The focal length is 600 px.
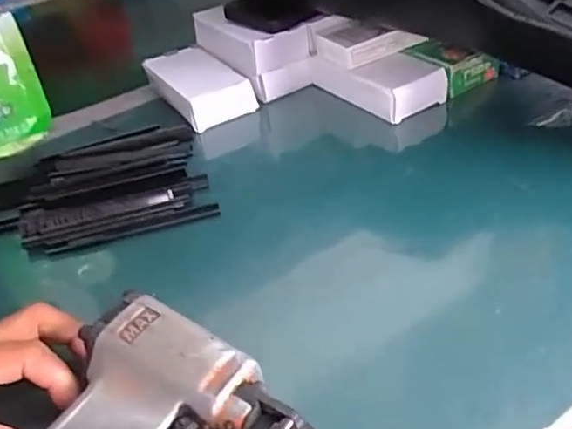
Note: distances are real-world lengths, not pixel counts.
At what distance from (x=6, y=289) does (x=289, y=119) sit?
30.7 centimetres

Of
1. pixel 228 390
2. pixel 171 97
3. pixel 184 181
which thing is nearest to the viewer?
pixel 228 390

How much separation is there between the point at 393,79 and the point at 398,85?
1.4 cm

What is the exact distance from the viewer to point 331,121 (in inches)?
23.41

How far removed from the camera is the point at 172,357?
0.294 m

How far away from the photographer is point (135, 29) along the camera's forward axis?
1648mm

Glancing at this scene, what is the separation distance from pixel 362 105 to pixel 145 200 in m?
0.221

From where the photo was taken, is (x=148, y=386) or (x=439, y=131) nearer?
(x=148, y=386)

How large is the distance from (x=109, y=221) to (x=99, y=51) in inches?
55.29

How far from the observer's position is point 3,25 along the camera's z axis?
0.490m

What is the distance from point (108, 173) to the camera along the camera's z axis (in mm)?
512

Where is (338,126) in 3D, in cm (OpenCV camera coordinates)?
(5.1, -8.5, 58.8)

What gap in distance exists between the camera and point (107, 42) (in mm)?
1692

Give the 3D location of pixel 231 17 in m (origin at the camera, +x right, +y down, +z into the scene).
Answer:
(-0.055, -0.199, 0.619)

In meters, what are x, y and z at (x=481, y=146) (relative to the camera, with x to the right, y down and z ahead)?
(0.171, -0.060, 0.527)

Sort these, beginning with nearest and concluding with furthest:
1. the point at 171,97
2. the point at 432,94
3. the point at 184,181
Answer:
1. the point at 184,181
2. the point at 432,94
3. the point at 171,97

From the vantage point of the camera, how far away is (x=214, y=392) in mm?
278

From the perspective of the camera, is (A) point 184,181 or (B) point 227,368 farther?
(A) point 184,181

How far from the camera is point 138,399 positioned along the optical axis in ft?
0.934

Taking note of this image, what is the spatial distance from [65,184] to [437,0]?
0.339 m

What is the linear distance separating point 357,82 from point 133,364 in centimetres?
35.0

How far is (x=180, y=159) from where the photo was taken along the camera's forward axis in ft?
1.715

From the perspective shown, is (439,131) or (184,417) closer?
(184,417)
